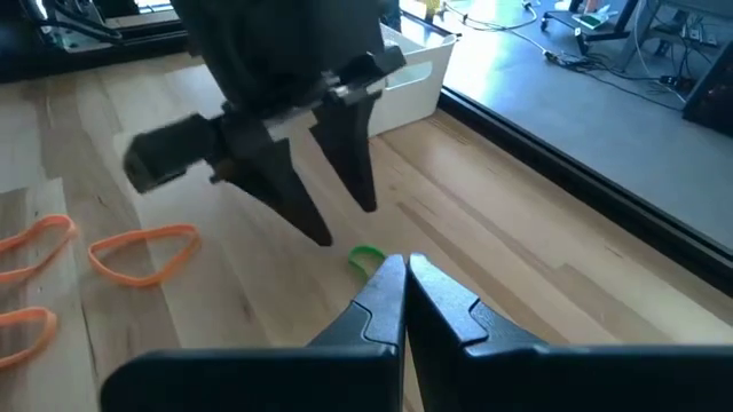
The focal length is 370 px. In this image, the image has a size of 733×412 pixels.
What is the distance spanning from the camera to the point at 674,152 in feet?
6.208

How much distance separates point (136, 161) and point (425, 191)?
22.0 centimetres

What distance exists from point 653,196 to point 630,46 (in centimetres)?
155.2

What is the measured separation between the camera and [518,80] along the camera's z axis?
8.000 ft

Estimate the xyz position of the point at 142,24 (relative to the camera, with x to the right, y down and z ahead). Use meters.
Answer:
(-0.326, -0.257, 0.519)

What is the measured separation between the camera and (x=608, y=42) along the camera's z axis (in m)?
2.854

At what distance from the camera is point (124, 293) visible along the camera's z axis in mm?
236

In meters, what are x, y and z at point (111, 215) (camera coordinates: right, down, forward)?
(-0.202, 0.007, 0.283)

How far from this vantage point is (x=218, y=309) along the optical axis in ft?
0.758

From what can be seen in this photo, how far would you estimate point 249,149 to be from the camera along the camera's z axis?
0.593 ft

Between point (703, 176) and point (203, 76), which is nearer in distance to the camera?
point (203, 76)

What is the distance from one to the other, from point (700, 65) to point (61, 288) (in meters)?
3.213

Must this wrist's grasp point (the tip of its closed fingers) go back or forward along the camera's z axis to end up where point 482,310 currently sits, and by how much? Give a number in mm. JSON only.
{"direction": "back", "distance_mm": 39}

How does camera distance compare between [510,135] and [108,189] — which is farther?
[510,135]

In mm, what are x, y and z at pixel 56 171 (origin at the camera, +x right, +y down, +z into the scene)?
(-274, -30, 317)

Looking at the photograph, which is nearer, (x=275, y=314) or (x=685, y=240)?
(x=275, y=314)

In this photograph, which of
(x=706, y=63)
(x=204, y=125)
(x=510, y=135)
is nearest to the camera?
(x=204, y=125)

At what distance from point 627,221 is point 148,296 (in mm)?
356

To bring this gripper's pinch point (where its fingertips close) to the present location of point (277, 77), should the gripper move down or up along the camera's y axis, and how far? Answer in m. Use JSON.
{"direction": "up", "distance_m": 0.086}

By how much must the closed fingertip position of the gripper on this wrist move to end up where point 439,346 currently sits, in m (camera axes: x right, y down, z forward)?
(0.002, 0.008, -0.039)

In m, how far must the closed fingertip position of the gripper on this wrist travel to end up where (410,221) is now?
0.186

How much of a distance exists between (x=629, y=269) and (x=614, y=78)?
111.62 inches

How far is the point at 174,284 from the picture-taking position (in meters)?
0.243

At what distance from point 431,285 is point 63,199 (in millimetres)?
336

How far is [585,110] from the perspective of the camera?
2.182m

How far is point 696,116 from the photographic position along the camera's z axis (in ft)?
6.992

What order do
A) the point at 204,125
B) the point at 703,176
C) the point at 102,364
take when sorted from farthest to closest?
the point at 703,176, the point at 102,364, the point at 204,125
